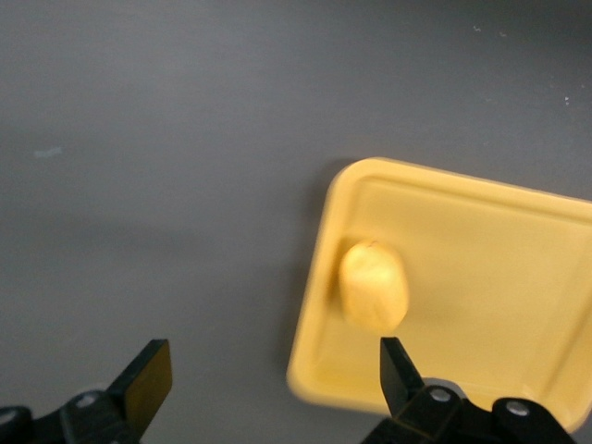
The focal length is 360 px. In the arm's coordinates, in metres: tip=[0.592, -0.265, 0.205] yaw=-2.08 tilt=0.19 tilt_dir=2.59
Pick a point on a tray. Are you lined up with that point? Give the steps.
Tray: at (489, 277)
Going straight down, the gripper lands at: (290, 231)
Error right in the image ≈ 0.204 m
Error up in the image ≈ -0.052 m
Image right, in the arm's axes = (cos(yaw), sin(yaw)) = (cos(-2.08), sin(-2.08)) = (-0.487, -0.873)
Image up, in the arm's axes = (-sin(yaw), cos(yaw)) = (0.873, -0.487)
Move = error right × image right + error up × image up = 0.204 × (-0.487, -0.873) + (-0.052) × (0.873, -0.487) = (-0.145, -0.153) m
Target = tip + move = (0.592, -0.265) + (-0.145, -0.153) = (0.447, -0.418) m
Distance to move = √((-0.145)² + (-0.153)²) = 0.211 m
Lined up (within 0.02 m)? 0.211 ≥ 0.02, so no
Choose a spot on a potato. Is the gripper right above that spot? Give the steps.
Potato: at (373, 286)
Going straight down, the gripper lands at: (290, 231)
Error right in the image ≈ 0.078 m
Error up in the image ≈ -0.043 m
Image right, in the arm's axes = (cos(yaw), sin(yaw)) = (cos(-2.08), sin(-2.08)) = (-0.487, -0.873)
Image up, in the arm's axes = (-sin(yaw), cos(yaw)) = (0.873, -0.487)
Move = error right × image right + error up × image up = 0.078 × (-0.487, -0.873) + (-0.043) × (0.873, -0.487) = (-0.076, -0.047) m
Target = tip + move = (0.592, -0.265) + (-0.076, -0.047) = (0.516, -0.312) m
Distance to move = √((-0.076)² + (-0.047)²) = 0.089 m
Lined up (within 0.02 m)? 0.089 ≥ 0.02, so no
